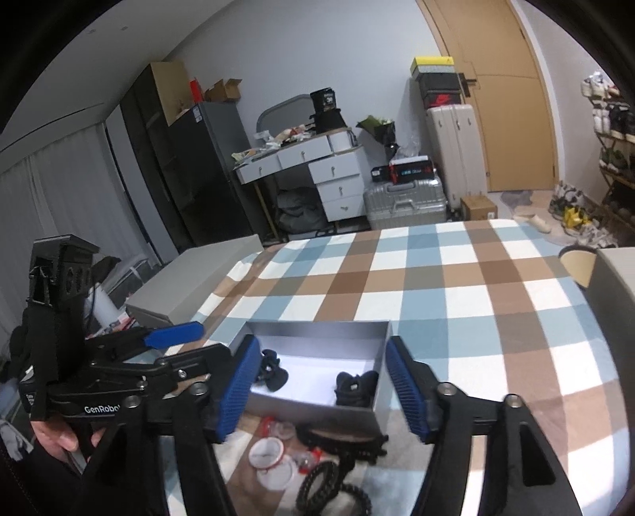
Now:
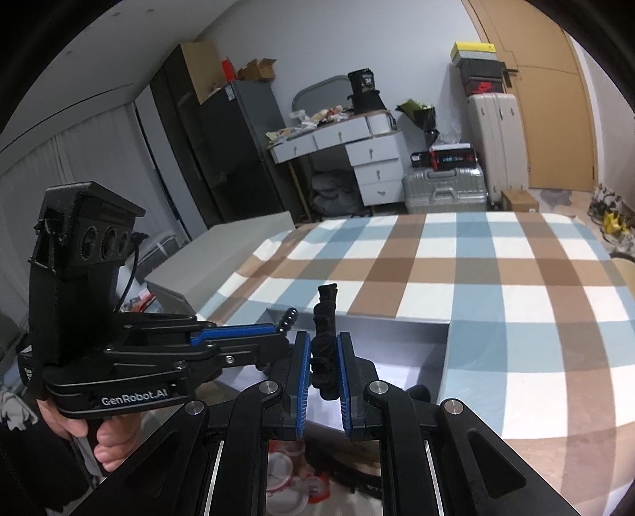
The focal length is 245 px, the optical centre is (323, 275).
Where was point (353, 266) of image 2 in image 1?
[316, 282]
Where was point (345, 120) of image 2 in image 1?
[308, 139]
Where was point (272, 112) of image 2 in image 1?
[237, 133]
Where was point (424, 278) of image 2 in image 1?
[377, 287]
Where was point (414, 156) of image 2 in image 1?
[375, 171]
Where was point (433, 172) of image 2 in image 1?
[392, 185]
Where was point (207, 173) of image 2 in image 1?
[175, 195]
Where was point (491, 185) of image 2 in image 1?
[450, 193]
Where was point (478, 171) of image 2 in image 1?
[437, 181]
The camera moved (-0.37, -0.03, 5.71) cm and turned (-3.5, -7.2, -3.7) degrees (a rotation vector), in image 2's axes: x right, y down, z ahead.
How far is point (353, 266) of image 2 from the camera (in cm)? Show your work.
Same point in image 1: (316, 282)
Lens distortion: small
Corrected for the turn = (316, 282) rotated by (3.5, 7.2, 3.7) degrees = (347, 268)
Parallax in x = 347 - 353 = -6 px, too small to triangulate
Depth by eye ≈ 38.9 cm
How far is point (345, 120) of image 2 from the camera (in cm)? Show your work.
Same point in image 1: (308, 139)
Lens distortion: too large to triangulate
Depth by eye ≈ 134.4 cm
